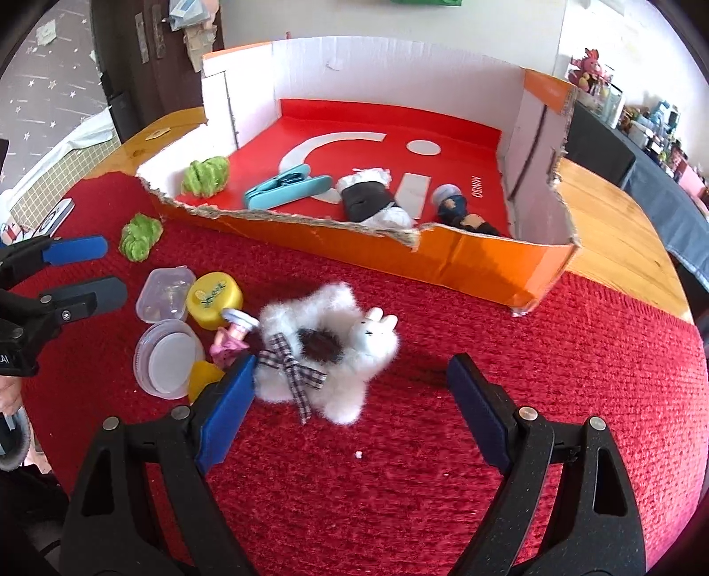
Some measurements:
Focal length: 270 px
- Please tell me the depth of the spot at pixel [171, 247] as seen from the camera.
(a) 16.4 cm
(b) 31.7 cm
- a
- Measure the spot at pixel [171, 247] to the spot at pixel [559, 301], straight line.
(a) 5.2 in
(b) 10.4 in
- b
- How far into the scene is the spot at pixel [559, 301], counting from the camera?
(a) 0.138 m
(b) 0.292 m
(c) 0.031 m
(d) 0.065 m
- a
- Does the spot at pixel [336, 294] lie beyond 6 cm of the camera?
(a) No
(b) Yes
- b
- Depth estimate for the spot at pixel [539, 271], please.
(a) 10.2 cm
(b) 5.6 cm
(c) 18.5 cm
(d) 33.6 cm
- a
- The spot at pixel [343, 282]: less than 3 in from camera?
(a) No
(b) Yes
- a
